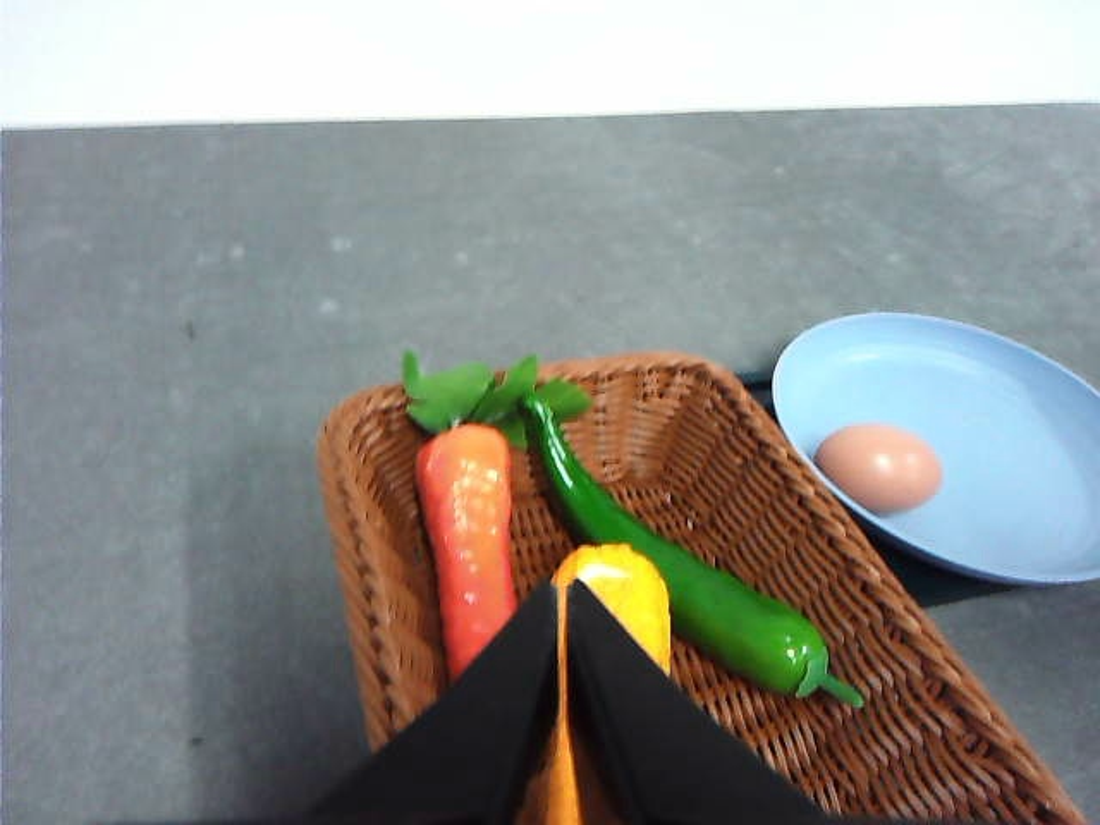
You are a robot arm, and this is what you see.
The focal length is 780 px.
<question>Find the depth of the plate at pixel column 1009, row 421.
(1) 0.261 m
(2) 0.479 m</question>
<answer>(2)</answer>
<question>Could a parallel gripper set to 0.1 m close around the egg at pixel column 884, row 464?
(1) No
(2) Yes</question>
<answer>(2)</answer>
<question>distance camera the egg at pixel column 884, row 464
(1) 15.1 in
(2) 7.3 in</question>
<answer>(1)</answer>
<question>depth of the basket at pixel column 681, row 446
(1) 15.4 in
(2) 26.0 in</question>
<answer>(1)</answer>
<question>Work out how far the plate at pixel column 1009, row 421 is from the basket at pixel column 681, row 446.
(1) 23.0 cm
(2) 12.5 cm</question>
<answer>(1)</answer>
